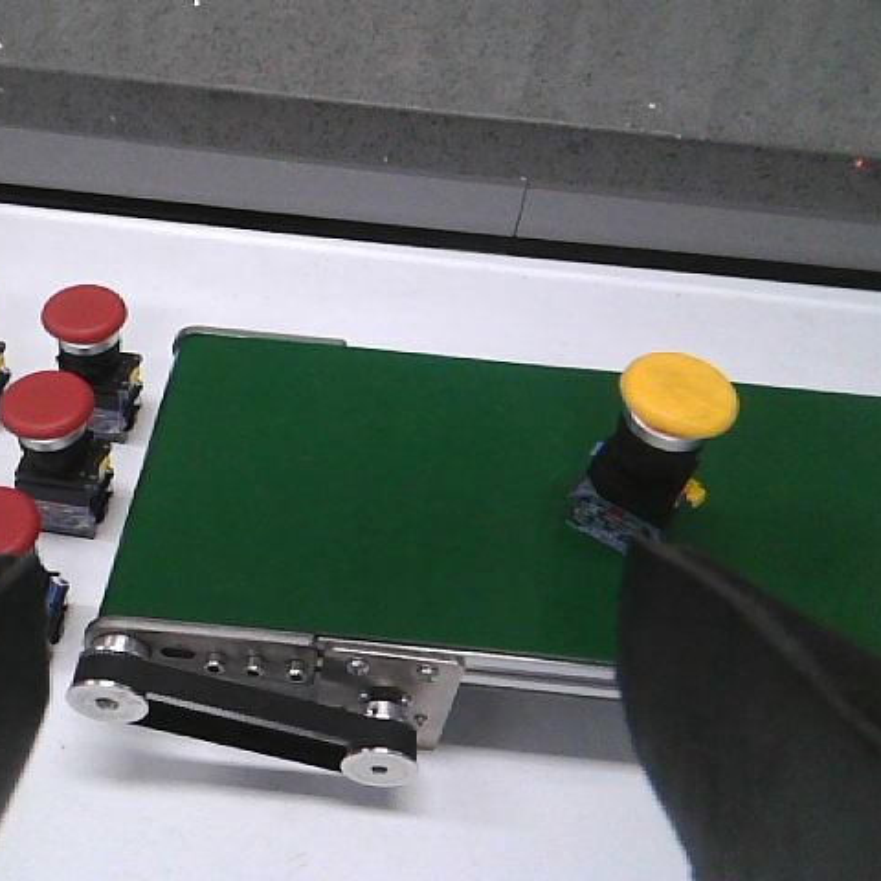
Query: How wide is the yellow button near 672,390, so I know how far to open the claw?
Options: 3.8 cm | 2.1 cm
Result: 3.8 cm
